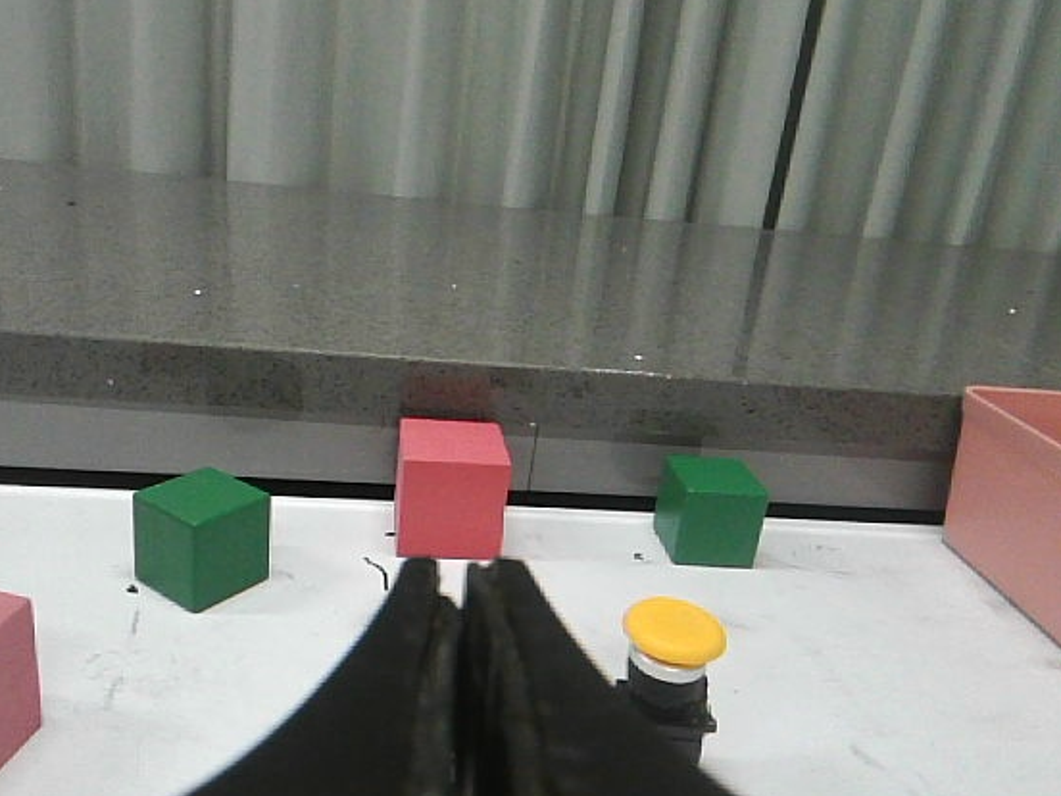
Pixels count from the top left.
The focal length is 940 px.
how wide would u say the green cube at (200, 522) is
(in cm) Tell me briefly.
For the green cube at (200, 522), the width is 6.4 cm.
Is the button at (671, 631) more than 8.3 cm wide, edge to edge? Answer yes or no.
no
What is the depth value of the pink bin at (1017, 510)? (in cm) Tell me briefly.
From where the picture was taken, the pink bin at (1017, 510) is about 53.7 cm away.
